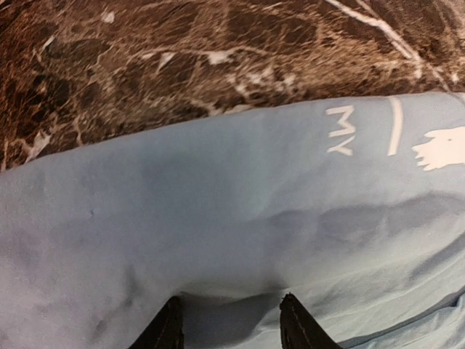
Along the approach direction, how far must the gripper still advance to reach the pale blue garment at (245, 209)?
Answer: The gripper's remaining advance to be level with the pale blue garment at (245, 209) is 16 mm.
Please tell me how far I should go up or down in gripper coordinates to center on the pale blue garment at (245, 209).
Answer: The TCP, moving up or down in the gripper's own frame to center on the pale blue garment at (245, 209), needs to go 38 mm up.
